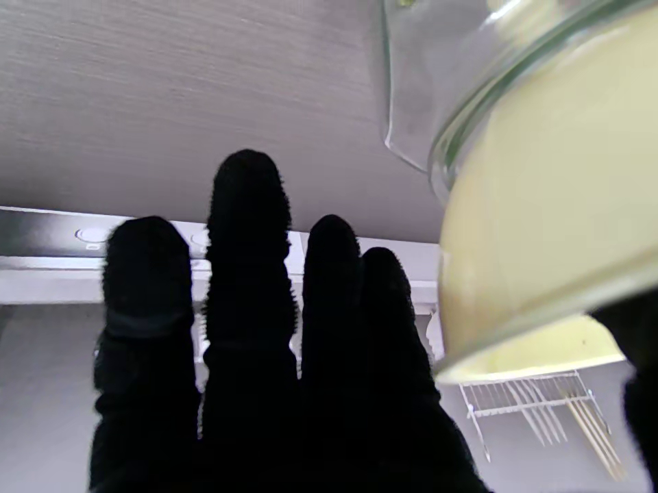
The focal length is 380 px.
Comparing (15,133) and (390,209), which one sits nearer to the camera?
(15,133)

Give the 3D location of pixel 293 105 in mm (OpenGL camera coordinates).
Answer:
(-25, 98, -258)

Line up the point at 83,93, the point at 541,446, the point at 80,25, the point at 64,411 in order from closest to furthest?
the point at 80,25 < the point at 83,93 < the point at 64,411 < the point at 541,446

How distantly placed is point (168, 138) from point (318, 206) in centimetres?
16.3

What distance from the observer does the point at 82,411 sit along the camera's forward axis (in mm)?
266

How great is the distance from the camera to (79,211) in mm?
348

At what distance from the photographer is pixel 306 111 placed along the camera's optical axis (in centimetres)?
26.5

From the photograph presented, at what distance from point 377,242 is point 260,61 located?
0.294 meters

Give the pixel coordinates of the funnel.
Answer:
[576, 233]

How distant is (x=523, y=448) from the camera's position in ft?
1.267

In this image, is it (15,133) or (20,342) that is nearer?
(15,133)

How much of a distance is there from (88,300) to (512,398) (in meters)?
0.433

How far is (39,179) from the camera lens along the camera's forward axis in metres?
0.297

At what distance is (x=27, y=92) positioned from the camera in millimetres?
221

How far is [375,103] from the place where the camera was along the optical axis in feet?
0.870

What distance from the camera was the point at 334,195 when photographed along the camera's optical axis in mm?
374

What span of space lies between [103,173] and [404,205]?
0.953 ft

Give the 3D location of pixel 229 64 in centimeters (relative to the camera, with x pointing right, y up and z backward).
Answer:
(-6.0, 11.0, -22.1)
